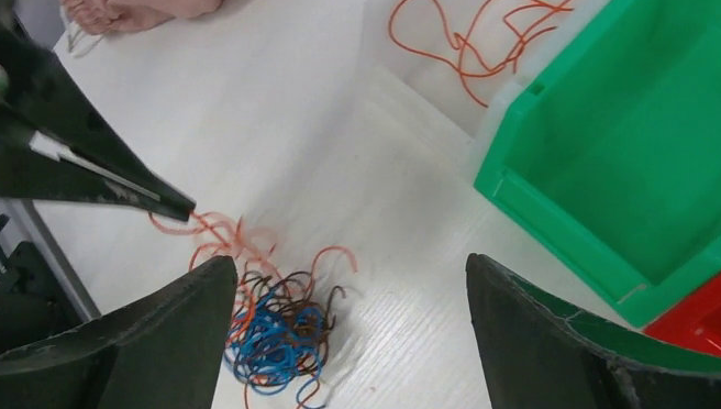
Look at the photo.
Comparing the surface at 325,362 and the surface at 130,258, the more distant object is the surface at 130,258.
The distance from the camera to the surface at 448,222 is 33.3 cm.
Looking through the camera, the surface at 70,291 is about 45.7 cm away.
